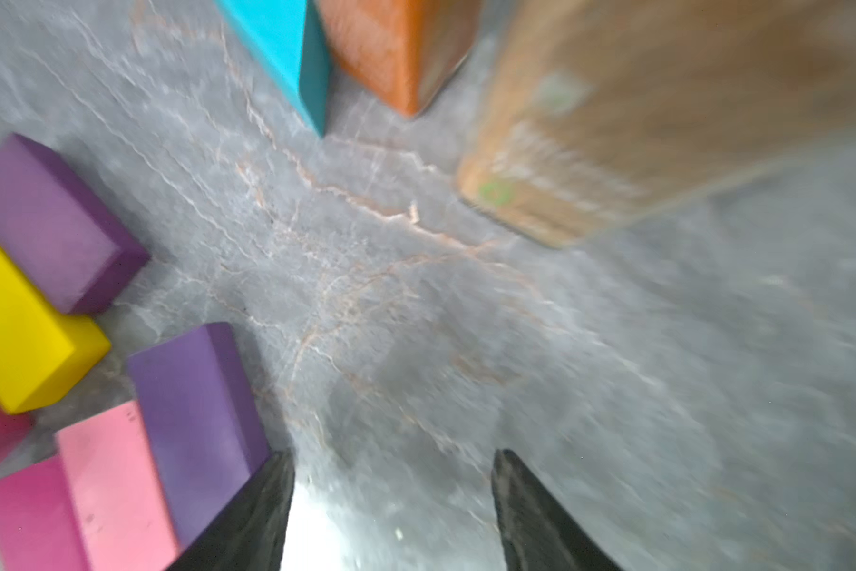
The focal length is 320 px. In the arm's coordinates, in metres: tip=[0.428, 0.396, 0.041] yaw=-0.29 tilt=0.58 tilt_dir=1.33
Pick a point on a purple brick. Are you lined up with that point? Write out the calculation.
Purple brick: at (198, 419)
Going straight down, the gripper lands at: (396, 442)
Gap right in the image ≈ -0.065 m
Gap up in the image ≈ 0.010 m
Image right, in the arm's axes = (cos(yaw), sin(yaw)) = (cos(-0.29), sin(-0.29)) = (0.958, -0.286)
Image up, in the arm's axes = (-sin(yaw), cos(yaw)) = (0.286, 0.958)
Move = gap right * image right + gap up * image up = -0.065 * (0.958, -0.286) + 0.010 * (0.286, 0.958) = (-0.059, 0.028) m
Target = tip + move = (0.428, 0.396) + (-0.059, 0.028) = (0.369, 0.424) m
Distance to move = sqrt((-0.059)^2 + 0.028^2) = 0.065 m
Lined up (within 0.02 m)? 0.065 >= 0.02, so no
